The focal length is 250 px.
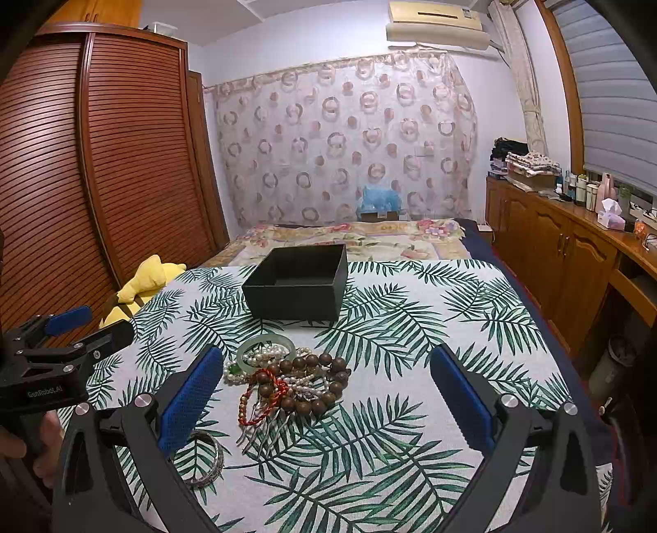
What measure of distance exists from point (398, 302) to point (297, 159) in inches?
79.90

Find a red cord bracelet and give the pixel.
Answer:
(263, 393)

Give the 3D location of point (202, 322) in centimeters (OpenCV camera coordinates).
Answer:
(-20.0, 7.2, 36.6)

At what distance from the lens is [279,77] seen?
1.673 m

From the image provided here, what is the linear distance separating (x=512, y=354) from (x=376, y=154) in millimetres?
2045

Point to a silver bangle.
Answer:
[205,461]

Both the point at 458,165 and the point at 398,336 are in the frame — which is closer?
the point at 398,336

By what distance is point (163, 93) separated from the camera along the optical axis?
85.1cm

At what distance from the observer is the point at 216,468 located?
6.37 inches

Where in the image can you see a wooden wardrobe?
(82, 164)

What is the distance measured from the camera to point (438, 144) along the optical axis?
1.736m

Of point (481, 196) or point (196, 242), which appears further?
point (481, 196)

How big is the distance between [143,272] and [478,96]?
2.524 m

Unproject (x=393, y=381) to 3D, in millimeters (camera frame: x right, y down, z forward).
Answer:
(67, 106, 234)

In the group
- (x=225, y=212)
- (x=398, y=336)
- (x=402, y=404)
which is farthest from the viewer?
(x=225, y=212)

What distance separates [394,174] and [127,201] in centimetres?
193.0

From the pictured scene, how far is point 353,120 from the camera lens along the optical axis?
180.8 centimetres

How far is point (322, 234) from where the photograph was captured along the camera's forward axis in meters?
1.482

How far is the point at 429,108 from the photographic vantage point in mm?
1611

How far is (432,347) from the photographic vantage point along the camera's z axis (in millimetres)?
263

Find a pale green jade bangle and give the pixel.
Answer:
[266,343]

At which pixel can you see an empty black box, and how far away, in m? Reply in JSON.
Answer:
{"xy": [298, 287], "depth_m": 0.312}
